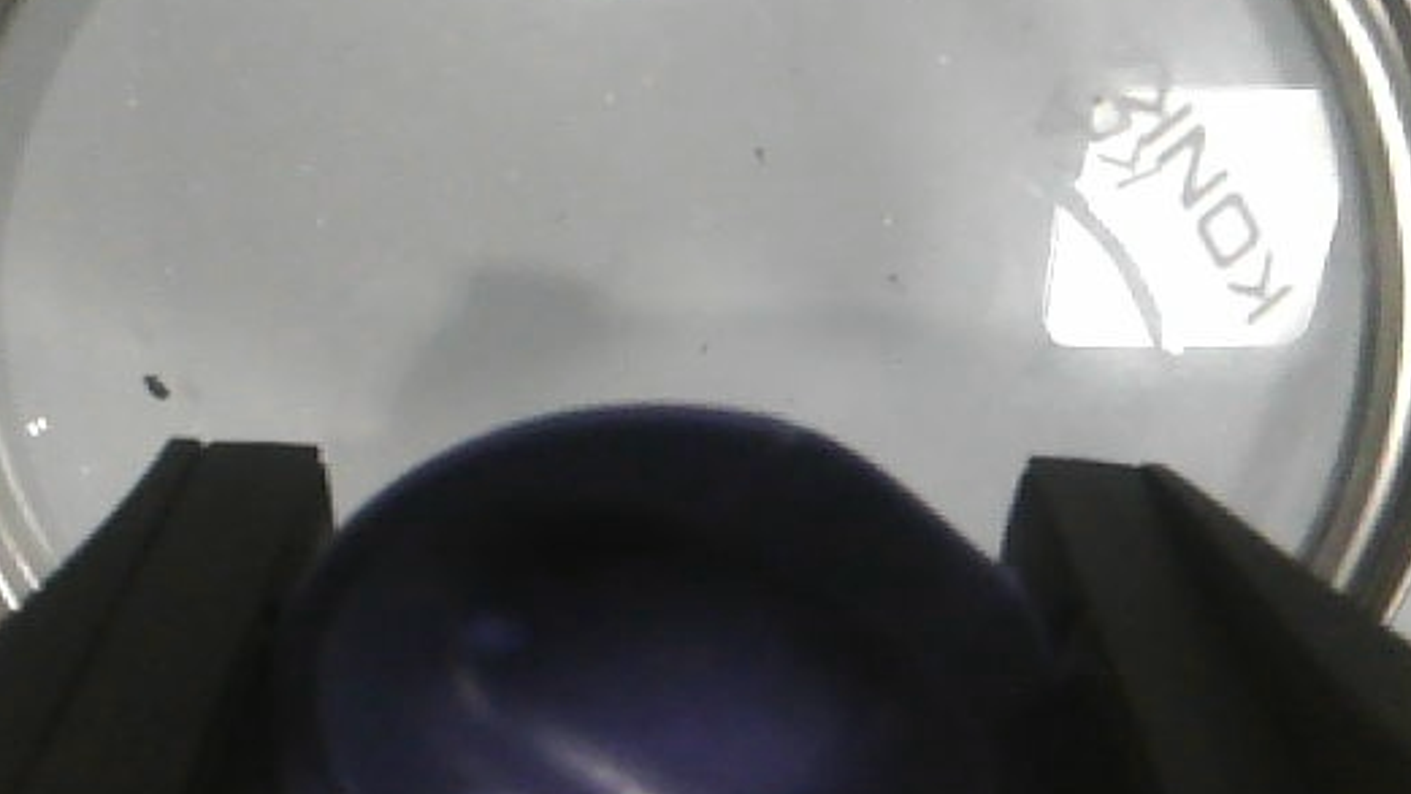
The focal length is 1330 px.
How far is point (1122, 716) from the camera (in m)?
0.08
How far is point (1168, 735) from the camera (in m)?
0.08
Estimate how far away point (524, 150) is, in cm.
14.7
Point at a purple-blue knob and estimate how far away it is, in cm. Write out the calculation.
Location: (664, 689)
Endpoints: (291, 681), (1038, 681)
Size in the image = 1038 - 291 = 747 px
True size ≈ 5.2 cm
Distance from the camera = focal length * true size / size in the image = 1330 * 5.2 / 747 = 9.3 cm
